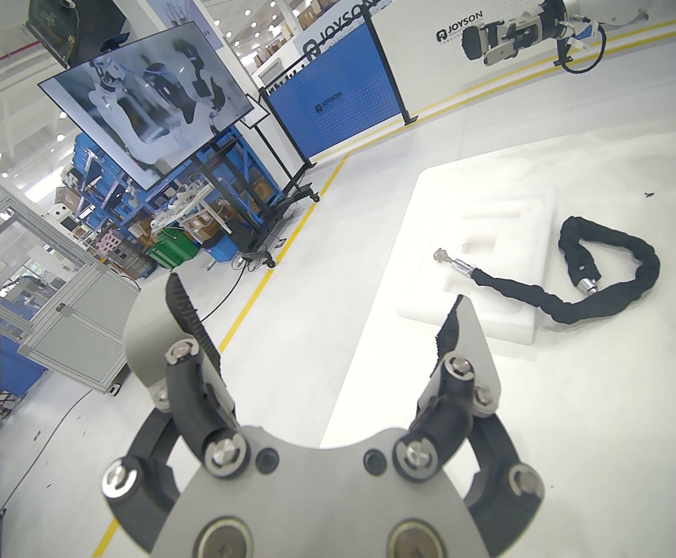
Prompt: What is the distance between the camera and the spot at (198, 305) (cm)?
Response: 260.5 cm

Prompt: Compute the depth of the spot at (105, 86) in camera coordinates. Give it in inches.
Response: 57.7 in

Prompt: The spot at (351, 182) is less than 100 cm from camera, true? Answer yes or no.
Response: no

